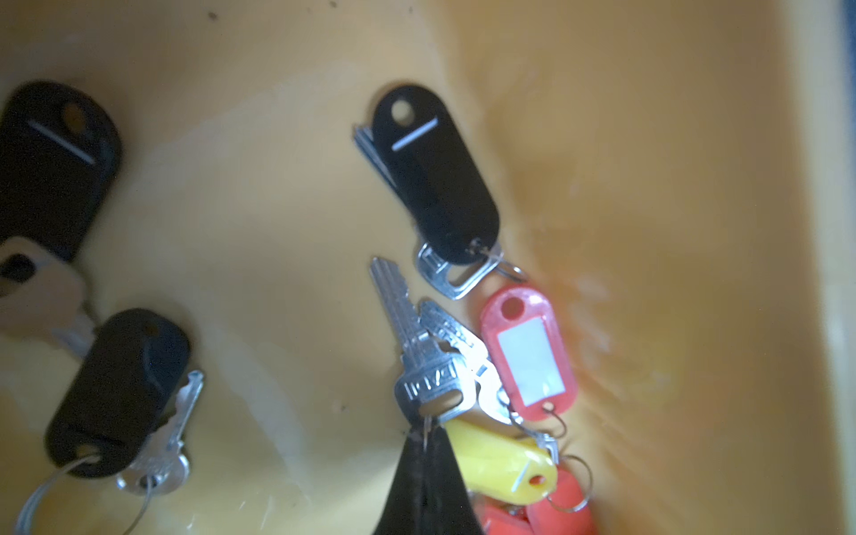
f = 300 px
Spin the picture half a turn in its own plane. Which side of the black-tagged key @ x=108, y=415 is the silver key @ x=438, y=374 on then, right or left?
Left
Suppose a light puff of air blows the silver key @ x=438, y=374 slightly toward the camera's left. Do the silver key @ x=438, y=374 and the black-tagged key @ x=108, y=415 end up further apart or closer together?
Closer together
